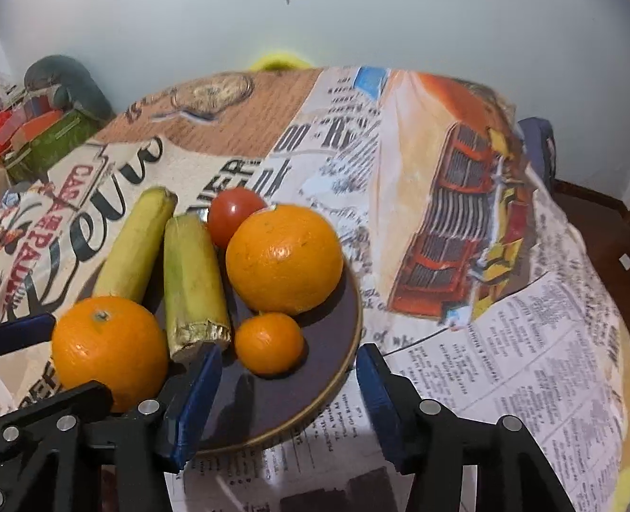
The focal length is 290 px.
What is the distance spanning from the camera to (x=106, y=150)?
33.6cm

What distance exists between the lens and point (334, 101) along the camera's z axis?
35.3 centimetres

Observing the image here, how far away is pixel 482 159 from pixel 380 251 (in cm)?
17.0

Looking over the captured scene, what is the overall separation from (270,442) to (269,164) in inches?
10.16

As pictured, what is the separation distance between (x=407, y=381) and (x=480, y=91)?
46.0 cm

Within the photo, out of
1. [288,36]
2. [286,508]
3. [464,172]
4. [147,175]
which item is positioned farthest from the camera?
[288,36]

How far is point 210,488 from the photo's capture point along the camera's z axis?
0.102 meters

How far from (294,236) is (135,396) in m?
0.112

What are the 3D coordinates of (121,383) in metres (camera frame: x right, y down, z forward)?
(-0.086, 0.057, 0.102)

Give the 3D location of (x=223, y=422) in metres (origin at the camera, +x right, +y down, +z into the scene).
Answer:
(-0.041, 0.077, 0.116)

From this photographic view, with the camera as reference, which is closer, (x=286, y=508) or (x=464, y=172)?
(x=286, y=508)

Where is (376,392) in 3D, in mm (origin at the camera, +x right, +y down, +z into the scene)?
(21, 45, 89)

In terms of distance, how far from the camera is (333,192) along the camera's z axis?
0.822ft

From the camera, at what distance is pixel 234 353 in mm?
152

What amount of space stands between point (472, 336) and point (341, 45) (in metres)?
1.154

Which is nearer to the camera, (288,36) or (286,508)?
(286,508)

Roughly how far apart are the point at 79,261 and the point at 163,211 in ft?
0.385

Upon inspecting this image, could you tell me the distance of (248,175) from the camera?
0.289 metres

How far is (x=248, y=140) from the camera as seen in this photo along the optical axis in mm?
331

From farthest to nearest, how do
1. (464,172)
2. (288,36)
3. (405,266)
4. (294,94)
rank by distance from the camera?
(288,36) > (294,94) > (464,172) > (405,266)

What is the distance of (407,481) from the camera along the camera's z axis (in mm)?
105

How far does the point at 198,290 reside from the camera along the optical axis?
0.144 meters

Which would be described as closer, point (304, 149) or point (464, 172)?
point (464, 172)
